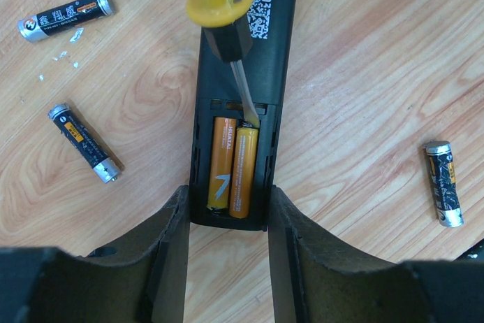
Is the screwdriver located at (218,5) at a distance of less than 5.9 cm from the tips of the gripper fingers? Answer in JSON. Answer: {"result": false}
